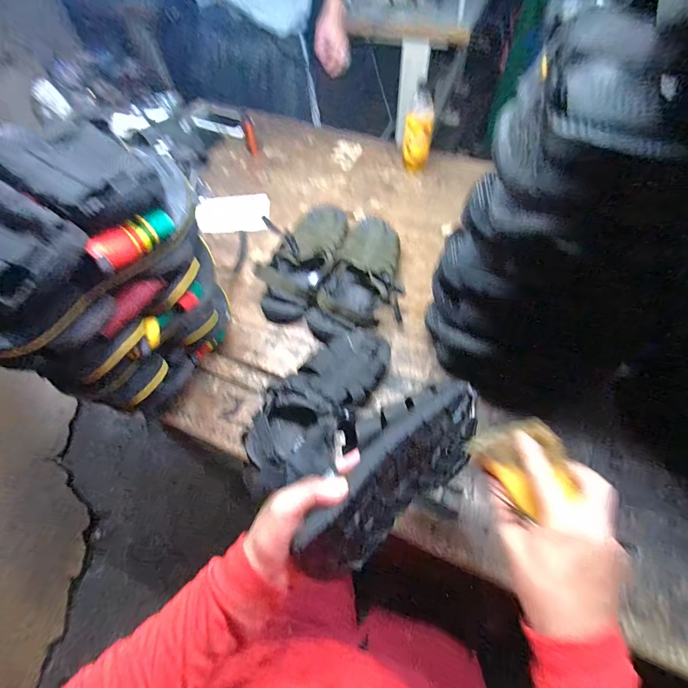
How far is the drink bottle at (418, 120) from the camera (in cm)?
83.0
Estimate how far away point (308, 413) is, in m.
0.513
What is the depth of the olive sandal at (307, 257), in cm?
70.7
